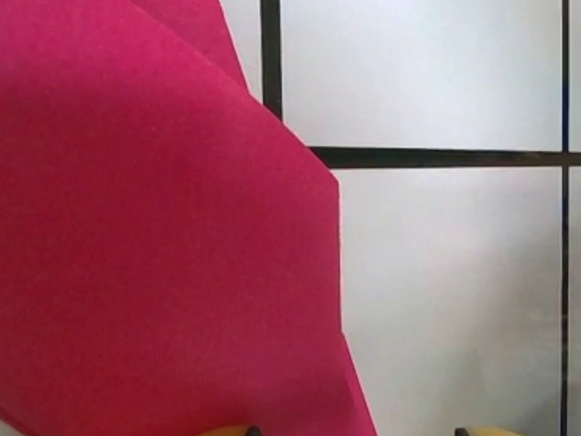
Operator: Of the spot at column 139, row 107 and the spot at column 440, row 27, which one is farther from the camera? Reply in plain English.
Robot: The spot at column 440, row 27, it's more distant.
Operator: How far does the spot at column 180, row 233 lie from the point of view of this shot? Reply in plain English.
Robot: Its depth is about 8.6 cm.
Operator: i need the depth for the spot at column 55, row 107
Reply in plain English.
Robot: It's roughly 7.5 cm from the lens.
